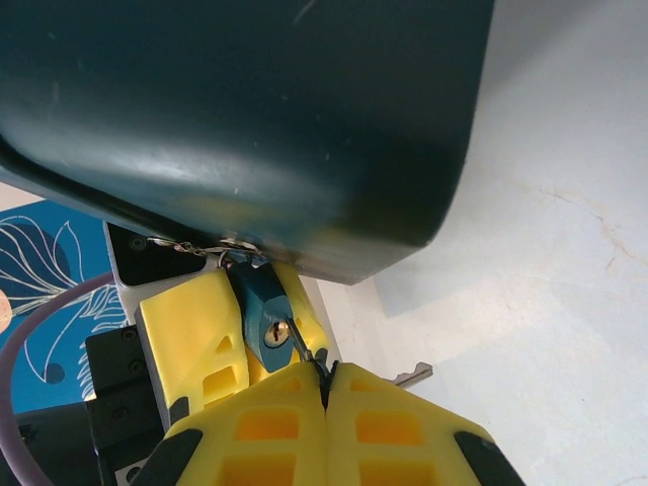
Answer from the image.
Distance between the spot at 585,98 and the spot at 215,317 please
In millimetres, please.
I get 129 mm.
Distance between the spot at 513,386 and the spot at 294,323 please
In millimetres, please.
I get 149 mm.
Distance between the spot at 48,393 and the spot at 563,62 please
In millimetres, please.
I get 846 mm.
